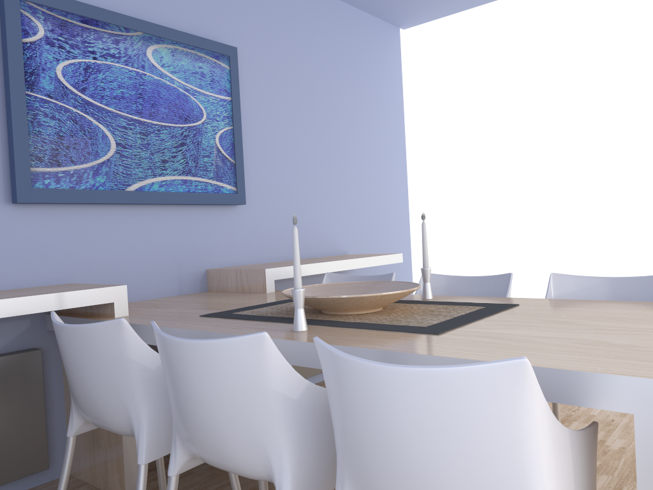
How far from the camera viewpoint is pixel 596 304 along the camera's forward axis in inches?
73.4

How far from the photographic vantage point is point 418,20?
4.61 meters

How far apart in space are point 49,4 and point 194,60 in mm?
763

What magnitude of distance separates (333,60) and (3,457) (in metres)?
3.11

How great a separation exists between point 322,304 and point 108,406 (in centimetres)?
72

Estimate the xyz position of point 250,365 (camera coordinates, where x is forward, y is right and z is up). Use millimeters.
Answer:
(1260, -170, -268)

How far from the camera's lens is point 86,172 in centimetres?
253

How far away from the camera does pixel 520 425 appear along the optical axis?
2.94 feet

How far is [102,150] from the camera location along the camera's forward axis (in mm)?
2591

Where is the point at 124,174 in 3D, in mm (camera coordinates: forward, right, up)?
(2674, -954, 333)

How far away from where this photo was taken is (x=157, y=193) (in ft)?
9.22

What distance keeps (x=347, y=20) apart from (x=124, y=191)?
236 cm

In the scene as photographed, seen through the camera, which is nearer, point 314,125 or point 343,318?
point 343,318

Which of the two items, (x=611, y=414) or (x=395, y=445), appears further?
(x=611, y=414)

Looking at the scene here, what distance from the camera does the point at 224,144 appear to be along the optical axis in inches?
124

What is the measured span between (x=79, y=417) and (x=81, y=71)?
1519 mm

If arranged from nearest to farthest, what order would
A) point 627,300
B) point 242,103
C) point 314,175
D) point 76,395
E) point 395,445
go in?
1. point 395,445
2. point 76,395
3. point 627,300
4. point 242,103
5. point 314,175

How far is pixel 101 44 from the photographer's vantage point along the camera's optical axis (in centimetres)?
260

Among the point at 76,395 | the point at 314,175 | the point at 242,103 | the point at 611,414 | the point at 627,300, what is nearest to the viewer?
the point at 76,395

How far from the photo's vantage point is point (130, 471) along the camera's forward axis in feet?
7.30

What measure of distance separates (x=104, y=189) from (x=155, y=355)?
3.94ft

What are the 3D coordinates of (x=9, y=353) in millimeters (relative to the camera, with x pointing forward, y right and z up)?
(2278, -1278, -438)

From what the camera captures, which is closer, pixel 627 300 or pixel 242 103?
pixel 627 300
